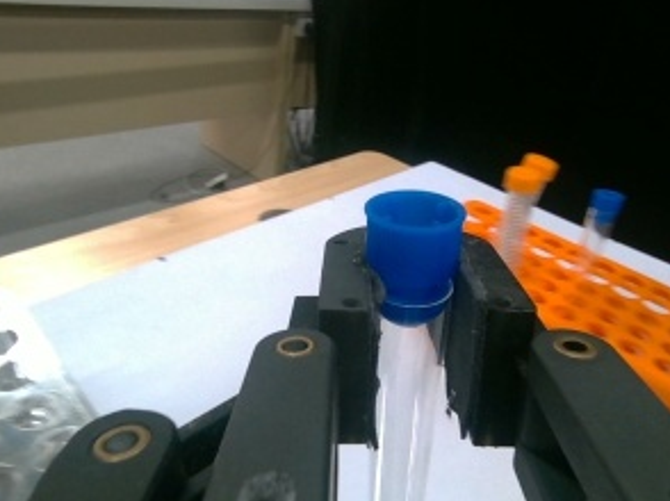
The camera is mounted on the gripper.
the blue cap near <418, 278> size along longest axis:
2.7 centimetres
required jaw opening for the blue cap near <418, 278>:
1.7 centimetres
lens-to-blue-capped tube near <409, 372> distance:
9.9 centimetres
the blue cap near <418, 278> range from camera:
9.0 centimetres
